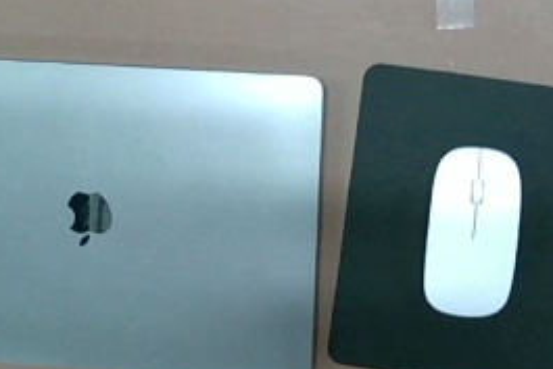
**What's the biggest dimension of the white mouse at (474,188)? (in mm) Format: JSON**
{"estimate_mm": 112}

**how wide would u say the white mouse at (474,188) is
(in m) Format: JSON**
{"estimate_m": 0.059}

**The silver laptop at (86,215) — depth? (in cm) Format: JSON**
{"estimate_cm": 54.1}

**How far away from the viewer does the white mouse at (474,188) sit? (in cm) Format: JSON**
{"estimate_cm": 53.2}

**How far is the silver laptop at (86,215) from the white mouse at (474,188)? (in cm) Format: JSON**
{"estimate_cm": 25.9}

